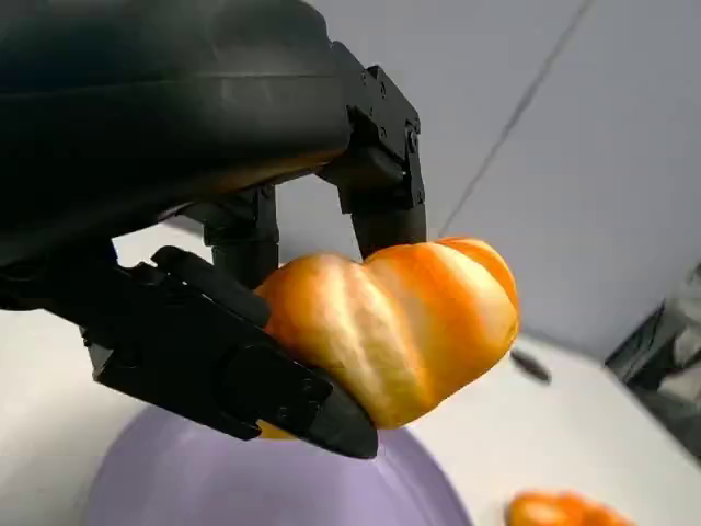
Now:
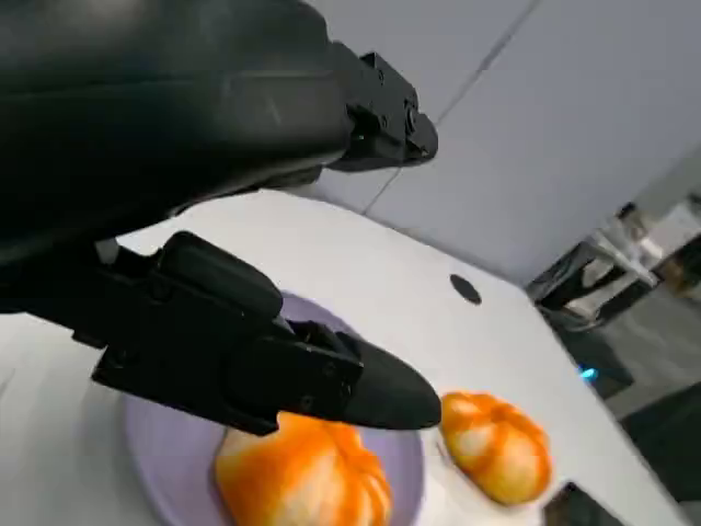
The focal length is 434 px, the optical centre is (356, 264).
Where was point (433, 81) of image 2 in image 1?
[457, 143]
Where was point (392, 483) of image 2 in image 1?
out of view
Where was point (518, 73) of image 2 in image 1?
[549, 124]
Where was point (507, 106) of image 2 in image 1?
[544, 159]
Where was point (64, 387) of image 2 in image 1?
[22, 494]
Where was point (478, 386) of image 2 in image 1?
[561, 485]
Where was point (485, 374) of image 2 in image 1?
[570, 469]
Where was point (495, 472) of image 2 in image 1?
out of view
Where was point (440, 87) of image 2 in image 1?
[466, 147]
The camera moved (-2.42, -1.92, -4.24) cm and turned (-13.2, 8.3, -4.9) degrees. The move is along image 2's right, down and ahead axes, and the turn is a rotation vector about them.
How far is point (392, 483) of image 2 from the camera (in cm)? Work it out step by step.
In image 1: out of view, so can't triangulate
Depth by eye: about 27.5 cm
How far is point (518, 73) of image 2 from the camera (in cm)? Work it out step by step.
In image 1: (549, 124)
Lens distortion: small
Corrected for the turn = (549, 124) rotated by (13.2, -8.3, 4.9) degrees = (509, 31)
Disparity in y = 31 - 73 = -42 px
Pixels from centre = 31 - 264 = -233 px
Depth = (focal length * move down - pixels from centre * move ahead) / disparity = (434 * (-1.92) - (-233) * (-4.24)) / (-42) = (-833.28 - 987.92) / (-42) = -1821.2 / (-42) = 43.4 cm
